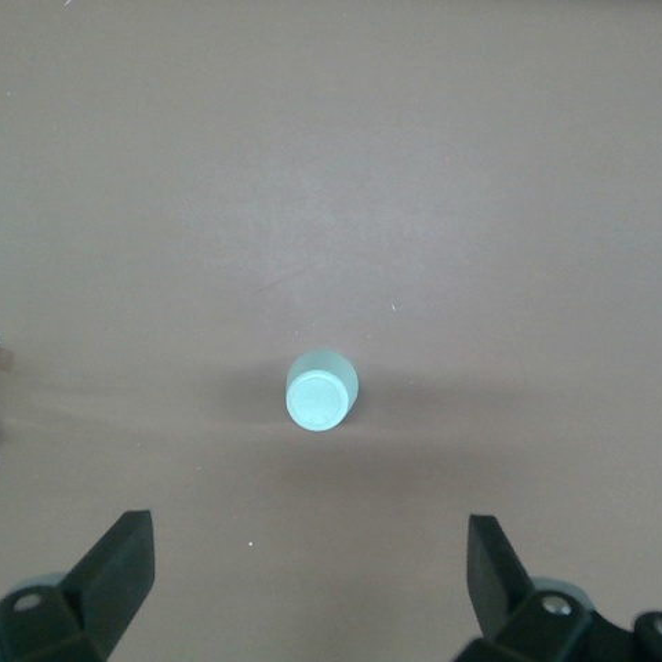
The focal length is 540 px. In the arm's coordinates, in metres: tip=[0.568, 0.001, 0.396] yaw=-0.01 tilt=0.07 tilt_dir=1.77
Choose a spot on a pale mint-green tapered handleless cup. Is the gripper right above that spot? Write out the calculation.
Pale mint-green tapered handleless cup: pixel (322, 382)
Going straight down, the gripper lands at: (341, 381)
Error right in the image: about -0.017 m
Error up in the image: about 0.000 m
Image right, in the arm's axes = (cos(yaw), sin(yaw)) = (cos(-0.01), sin(-0.01)) = (1.000, -0.010)
Image up, in the arm's axes = (-sin(yaw), cos(yaw)) = (0.010, 1.000)
Move = error right * image right + error up * image up = -0.017 * (1.000, -0.010) + 0.000 * (0.010, 1.000) = (-0.017, 0.000) m
New position = tip + move = (0.568, 0.001) + (-0.017, 0.000) = (0.551, 0.001) m
Distance to move = sqrt((-0.017)^2 + 0.000^2) = 0.017 m
Lined up (within 0.02 m)? 0.017 < 0.02, so yes
